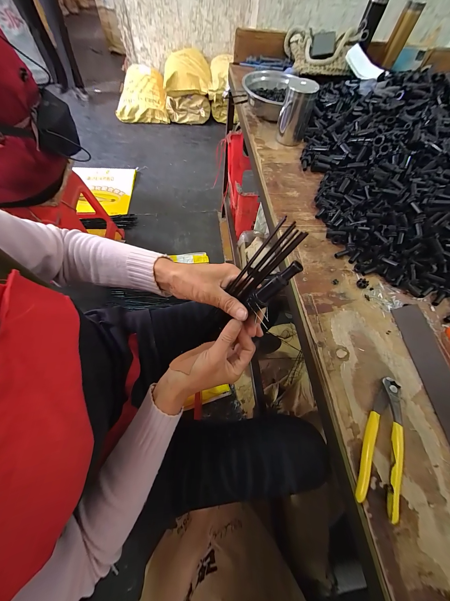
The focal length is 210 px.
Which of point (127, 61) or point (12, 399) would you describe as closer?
point (12, 399)

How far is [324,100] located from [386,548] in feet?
3.401

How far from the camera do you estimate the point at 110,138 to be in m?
1.719

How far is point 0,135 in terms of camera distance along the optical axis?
0.599m

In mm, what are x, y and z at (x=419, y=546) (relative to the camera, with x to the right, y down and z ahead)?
(225, 285, 240)

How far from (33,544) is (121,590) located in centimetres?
92.7

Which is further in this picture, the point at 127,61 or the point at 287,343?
the point at 127,61

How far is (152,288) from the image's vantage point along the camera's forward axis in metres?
0.308

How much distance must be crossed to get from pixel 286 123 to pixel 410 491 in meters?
0.787

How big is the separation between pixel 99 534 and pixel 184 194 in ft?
5.437

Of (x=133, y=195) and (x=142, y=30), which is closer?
(x=133, y=195)

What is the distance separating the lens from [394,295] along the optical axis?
0.399 m

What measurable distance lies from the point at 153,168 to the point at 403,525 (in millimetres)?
2044

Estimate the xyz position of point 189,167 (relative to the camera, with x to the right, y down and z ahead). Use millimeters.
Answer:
(-282, -1052, 1634)

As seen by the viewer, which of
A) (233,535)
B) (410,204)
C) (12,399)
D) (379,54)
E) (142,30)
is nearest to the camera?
(12,399)

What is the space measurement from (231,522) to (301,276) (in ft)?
2.094

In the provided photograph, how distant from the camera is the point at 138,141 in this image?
5.666 ft

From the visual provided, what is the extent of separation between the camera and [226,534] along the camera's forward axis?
486mm

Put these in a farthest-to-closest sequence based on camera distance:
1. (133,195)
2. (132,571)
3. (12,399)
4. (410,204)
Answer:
(133,195) → (132,571) → (410,204) → (12,399)

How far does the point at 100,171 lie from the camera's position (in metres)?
1.498

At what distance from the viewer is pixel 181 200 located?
150.0 cm

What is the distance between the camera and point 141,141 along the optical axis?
172.9cm

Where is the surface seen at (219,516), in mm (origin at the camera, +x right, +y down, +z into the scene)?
(-16, 571, 548)
